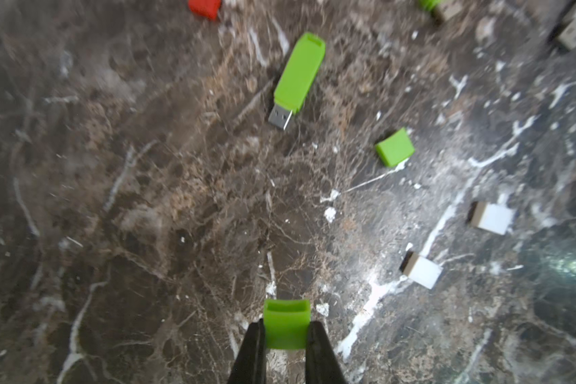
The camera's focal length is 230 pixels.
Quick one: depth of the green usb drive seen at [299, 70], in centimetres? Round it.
roughly 14 cm

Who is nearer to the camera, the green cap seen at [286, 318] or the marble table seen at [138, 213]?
the green cap

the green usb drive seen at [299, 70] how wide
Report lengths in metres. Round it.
roughly 0.02 m

